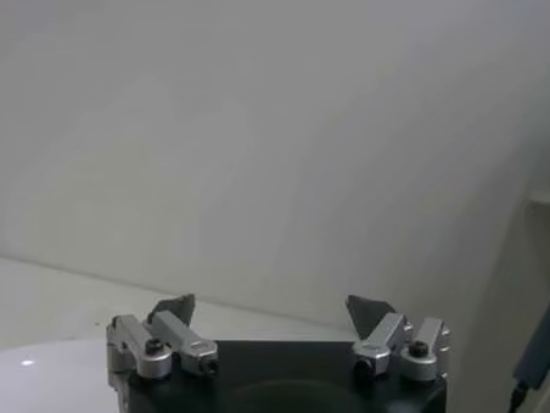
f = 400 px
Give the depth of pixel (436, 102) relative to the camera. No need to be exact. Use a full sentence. Pixel (436, 102) appears at a camera distance of 25in.
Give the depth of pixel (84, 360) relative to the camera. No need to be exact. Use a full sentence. Pixel (84, 360) appears at a camera distance of 15in.
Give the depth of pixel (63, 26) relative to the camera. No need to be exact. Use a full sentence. Pixel (63, 26) appears at a camera distance of 23in.
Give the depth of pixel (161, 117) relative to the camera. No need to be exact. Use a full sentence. Pixel (161, 117) appears at a camera distance of 24in.
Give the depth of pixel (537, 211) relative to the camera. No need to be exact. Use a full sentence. Pixel (537, 211) appears at a camera distance of 26in.
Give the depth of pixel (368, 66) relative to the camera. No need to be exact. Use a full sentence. Pixel (368, 66) appears at a camera distance of 24in.
